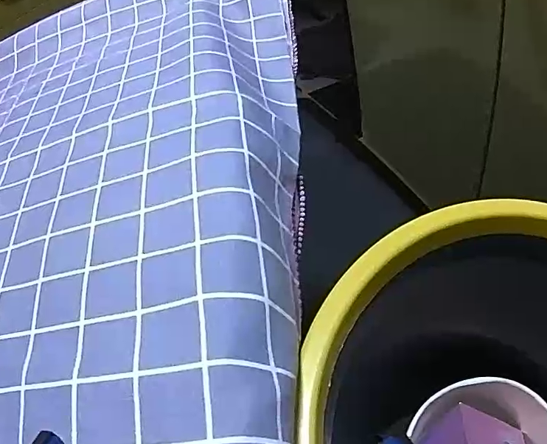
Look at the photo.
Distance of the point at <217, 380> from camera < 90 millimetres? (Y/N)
N

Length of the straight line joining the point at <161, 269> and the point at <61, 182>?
around 102 millimetres

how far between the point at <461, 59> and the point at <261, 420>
around 684 millimetres

